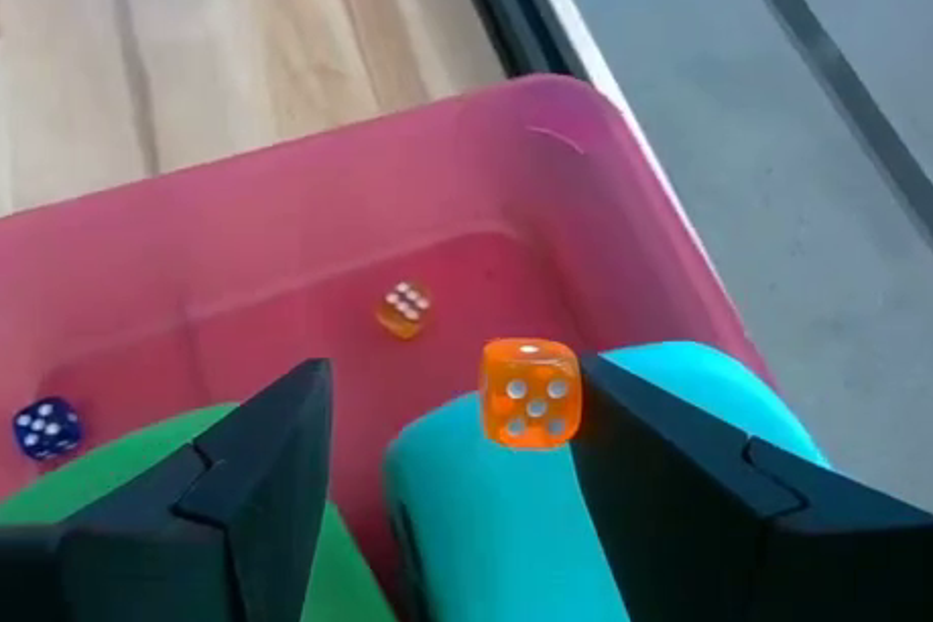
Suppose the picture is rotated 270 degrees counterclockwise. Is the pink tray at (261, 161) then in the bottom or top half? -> top
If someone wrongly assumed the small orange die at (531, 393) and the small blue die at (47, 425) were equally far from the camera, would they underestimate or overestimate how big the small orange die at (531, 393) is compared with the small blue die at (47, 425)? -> overestimate
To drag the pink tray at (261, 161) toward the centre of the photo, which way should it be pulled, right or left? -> right
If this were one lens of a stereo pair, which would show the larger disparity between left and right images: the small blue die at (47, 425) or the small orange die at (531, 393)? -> the small orange die
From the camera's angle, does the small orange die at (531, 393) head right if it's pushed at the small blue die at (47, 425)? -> no
